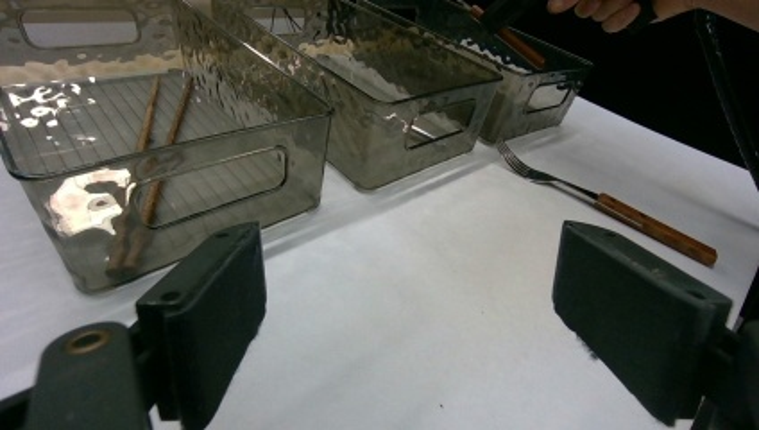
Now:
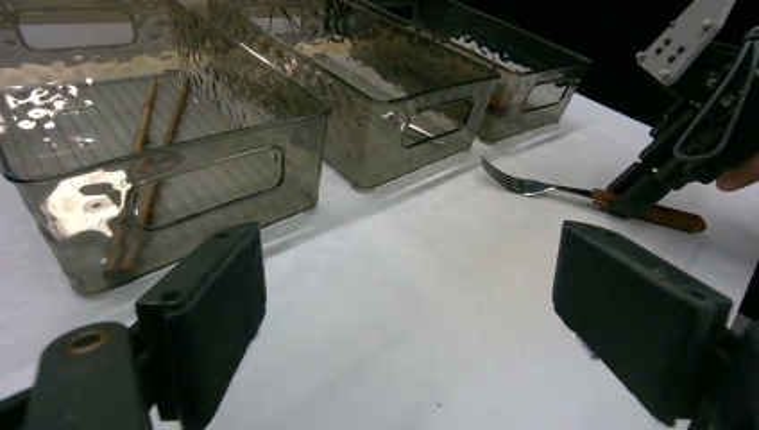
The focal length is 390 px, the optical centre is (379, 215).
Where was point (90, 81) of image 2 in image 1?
[93, 80]
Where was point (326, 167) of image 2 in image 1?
[329, 167]
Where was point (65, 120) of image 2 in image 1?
[68, 119]
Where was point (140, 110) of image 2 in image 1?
[143, 109]
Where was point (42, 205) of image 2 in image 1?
[46, 202]
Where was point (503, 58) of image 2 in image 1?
[505, 61]
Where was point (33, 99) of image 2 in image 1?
[36, 97]
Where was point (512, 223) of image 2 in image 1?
[514, 225]
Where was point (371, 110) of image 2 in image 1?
[374, 111]
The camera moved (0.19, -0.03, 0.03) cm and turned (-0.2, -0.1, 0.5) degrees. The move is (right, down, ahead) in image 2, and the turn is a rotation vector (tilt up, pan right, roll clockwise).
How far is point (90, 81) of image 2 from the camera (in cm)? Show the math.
Match in image 1: (93, 80)
Lens distortion: small
Corrected for the turn = (93, 80) rotated by (0.2, 0.1, -0.5) degrees = (93, 81)
Parallax in x = 93 - 90 = 3 px, too small to triangulate
Depth by eye ≈ 35.9 cm
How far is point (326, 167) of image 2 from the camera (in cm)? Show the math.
Match in image 1: (329, 167)
Lens distortion: small
Corrected for the turn = (329, 167) rotated by (0.2, 0.1, -0.5) degrees = (329, 166)
Parallax in x = 329 - 326 = 3 px, too small to triangulate
Depth by eye ≈ 32.4 cm
